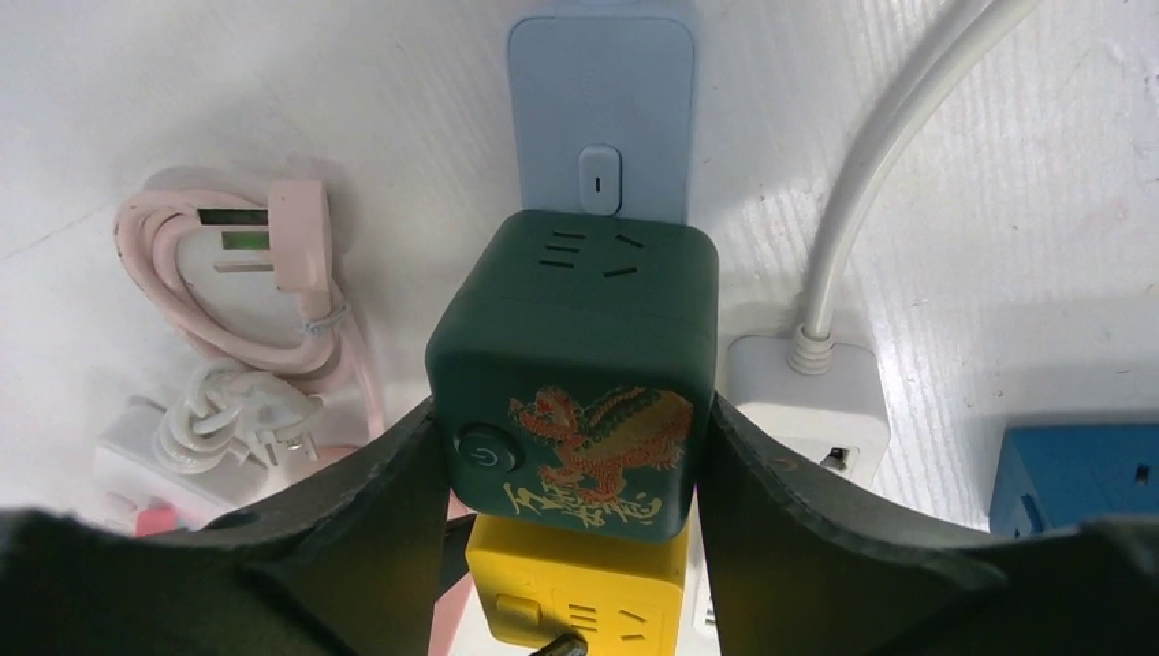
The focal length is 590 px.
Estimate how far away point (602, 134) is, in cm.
13.9
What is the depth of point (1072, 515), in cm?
16.8
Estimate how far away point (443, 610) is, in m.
0.26
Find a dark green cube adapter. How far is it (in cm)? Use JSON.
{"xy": [573, 345], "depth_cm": 10.8}
